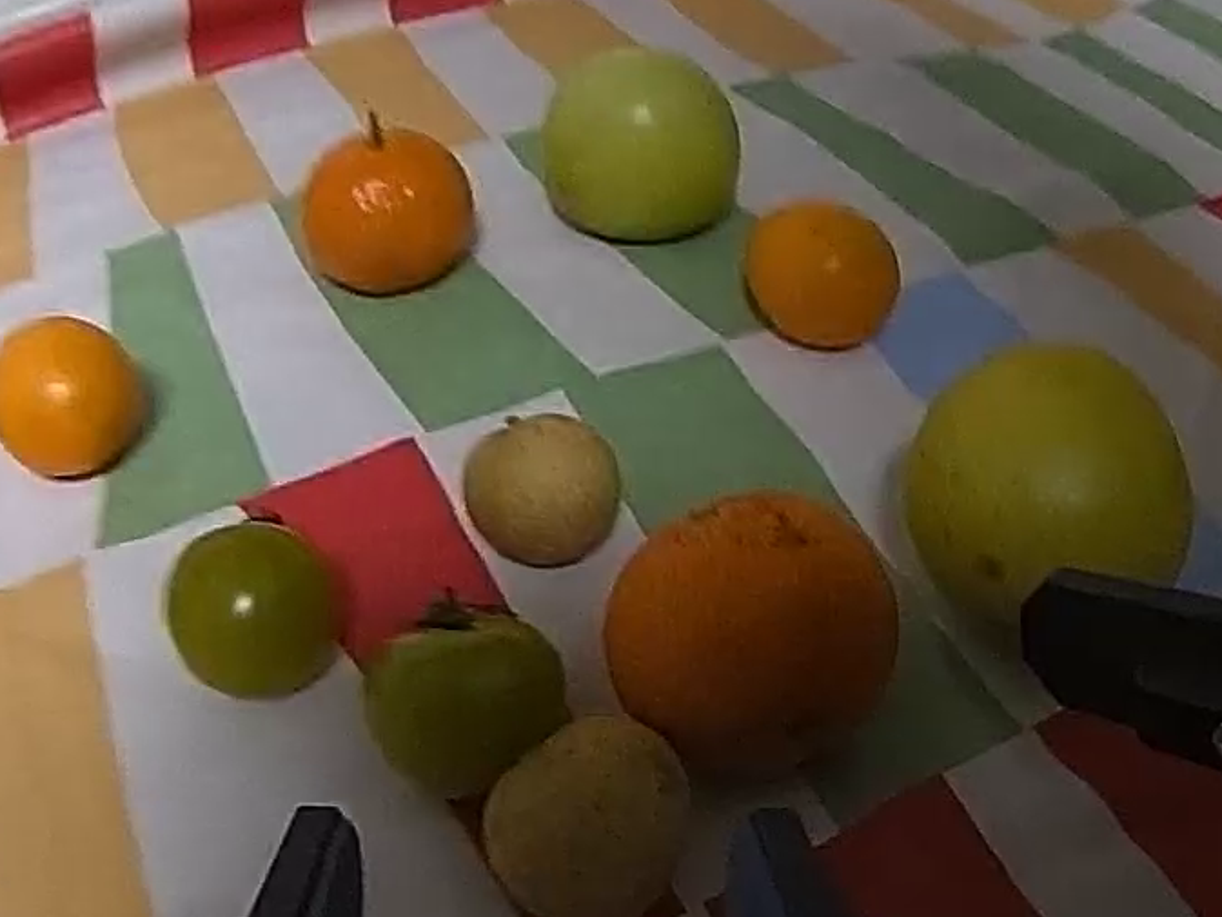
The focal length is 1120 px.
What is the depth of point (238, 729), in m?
0.175
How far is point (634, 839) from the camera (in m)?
0.139
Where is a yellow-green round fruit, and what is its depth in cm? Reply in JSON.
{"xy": [540, 478], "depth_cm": 18.3}
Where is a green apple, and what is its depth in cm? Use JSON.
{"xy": [641, 135], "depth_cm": 24.4}
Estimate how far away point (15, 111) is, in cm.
33.6
